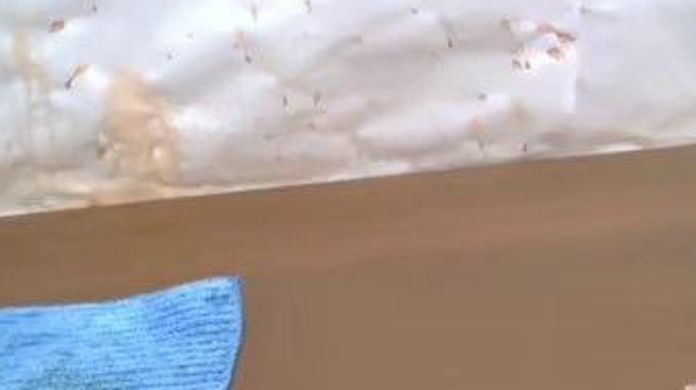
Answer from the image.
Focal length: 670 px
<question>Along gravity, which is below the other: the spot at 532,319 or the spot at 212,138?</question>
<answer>The spot at 532,319 is lower.</answer>
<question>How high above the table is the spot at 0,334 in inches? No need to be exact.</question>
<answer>Its height is 0 inches.</answer>
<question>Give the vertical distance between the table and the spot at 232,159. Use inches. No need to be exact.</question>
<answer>Its height is 1 inch.</answer>
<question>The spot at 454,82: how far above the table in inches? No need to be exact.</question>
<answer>Its height is 3 inches.</answer>
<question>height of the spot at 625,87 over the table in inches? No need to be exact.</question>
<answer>Its height is 2 inches.</answer>
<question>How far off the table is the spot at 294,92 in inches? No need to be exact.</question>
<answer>Its height is 3 inches.</answer>
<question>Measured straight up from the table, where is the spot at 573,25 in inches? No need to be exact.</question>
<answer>Its height is 4 inches.</answer>
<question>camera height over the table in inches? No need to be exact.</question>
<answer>The camera is at 10 inches.</answer>
